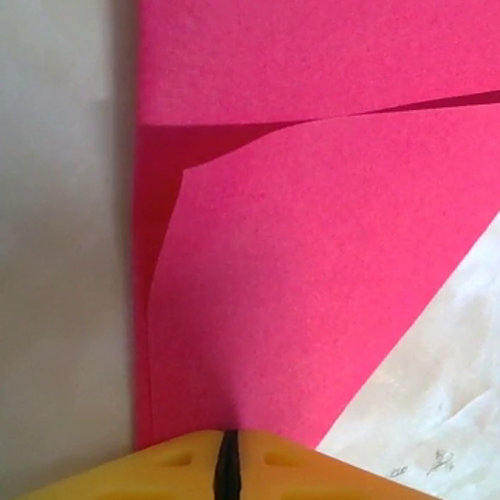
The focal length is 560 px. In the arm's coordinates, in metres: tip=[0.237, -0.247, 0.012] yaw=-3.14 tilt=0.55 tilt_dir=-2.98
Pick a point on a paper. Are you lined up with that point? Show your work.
Paper: at (311, 40)
Spot straight below the gripper: (224, 453)
Error right in the picture ≈ 0.010 m
Error up in the picture ≈ 0.066 m
Picture right, in the arm's axes = (cos(yaw), sin(yaw)) = (cos(-3.14), sin(-3.14)) = (-1.000, -0.002)
Picture up, in the arm's axes = (-sin(yaw), cos(yaw)) = (0.002, -1.000)
Move = error right × picture right + error up × picture up = 0.010 × (-1.000, -0.002) + 0.066 × (0.002, -1.000) = (-0.010, -0.066) m
Goal = tip + move = (0.237, -0.247) + (-0.010, -0.066) = (0.227, -0.313) m
Distance to move = √((-0.010)² + (-0.066)²) = 0.067 m
Lined up (within 0.02 m)? 0.067 ≥ 0.02, so no
